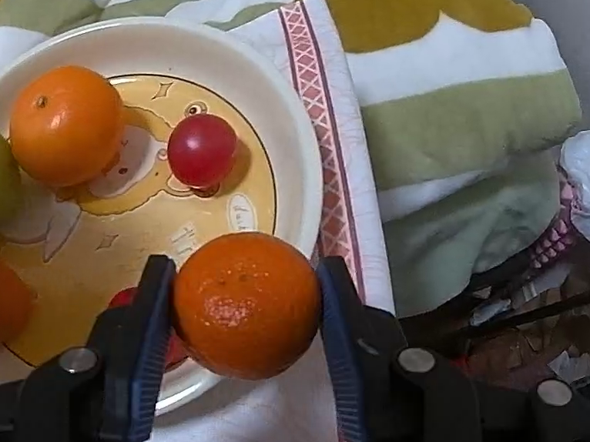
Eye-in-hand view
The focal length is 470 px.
- How long would a straight line from the red fruit at (203, 139) to the cream plate at (79, 244) be?
a: 7.8 centimeters
b: 4.4 centimeters
c: 2.4 centimeters
d: 14.1 centimeters
- a
- Before the grasp: does the red fruit at (203, 139) fit within a 4.4 centimeters grip aperture?
a: No
b: Yes
- b
- How far away does the cream plate sit from the point where this was shot?
a: 35.9 centimeters
b: 21.3 centimeters
- b
